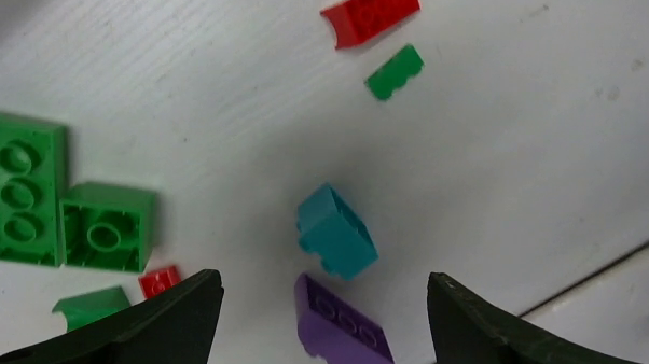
What's the sideways correction so the jaws line up with the red sloped lego at pixel (377, 9) in meters? -> 0.020 m to the right
The red sloped lego at pixel (377, 9) — how far ahead of the fingertips along the approach axis in meters? -> Approx. 0.084 m
